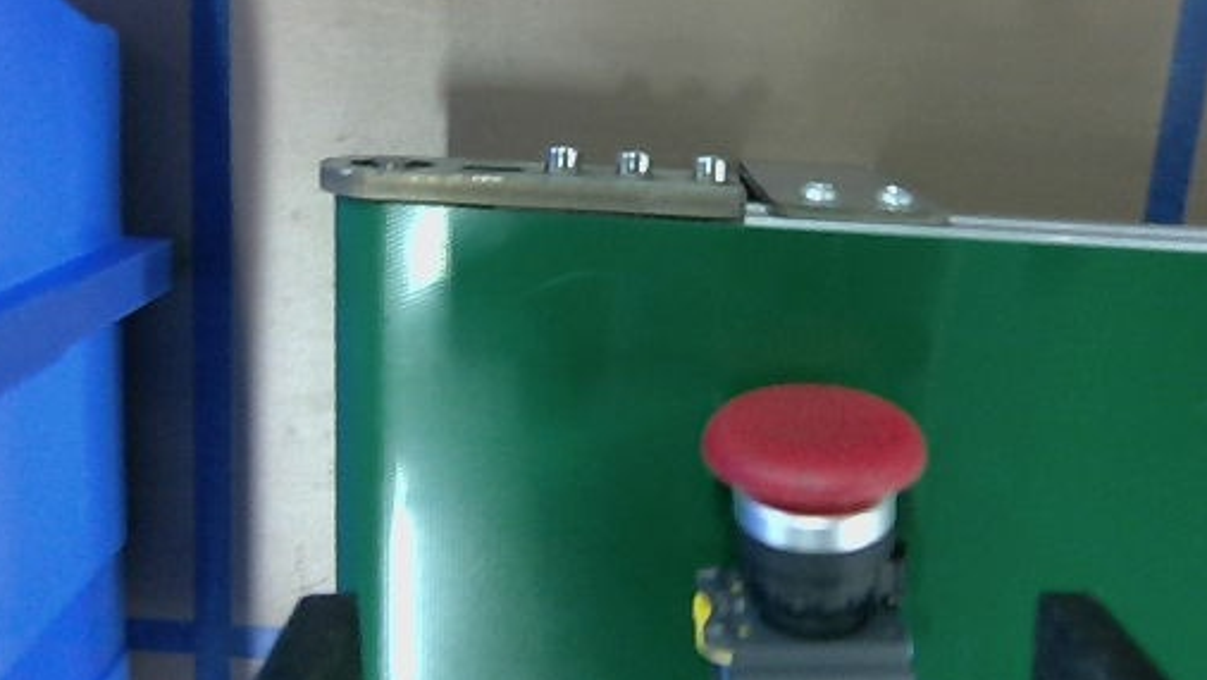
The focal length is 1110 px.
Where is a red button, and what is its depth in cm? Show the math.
Location: (824, 452)
Endpoints: (702, 449), (924, 449)
Apparent size = 924 - 702 = 222 px
True size ≈ 4.3 cm
Distance from the camera = focal length · true size / apparent size = 1110 · 4.3 / 222 = 21.5 cm
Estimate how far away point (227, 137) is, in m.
0.28
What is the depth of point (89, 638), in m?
0.28
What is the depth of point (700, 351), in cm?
21.7
